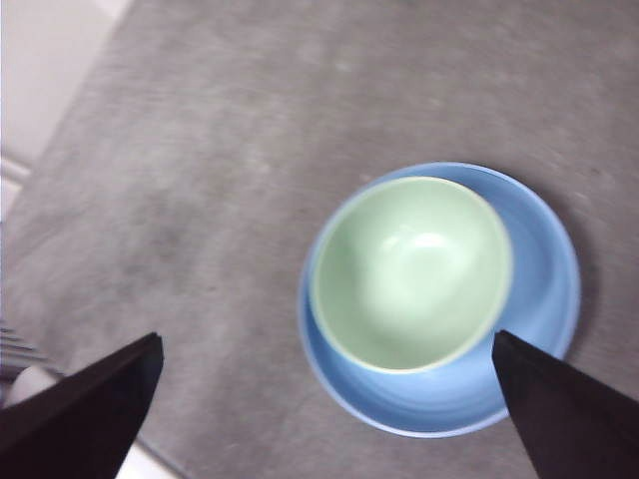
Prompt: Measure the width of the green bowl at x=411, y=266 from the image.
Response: Just about 14.1 centimeters.

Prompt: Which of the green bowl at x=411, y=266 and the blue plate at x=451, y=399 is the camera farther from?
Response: The green bowl is the farther one.

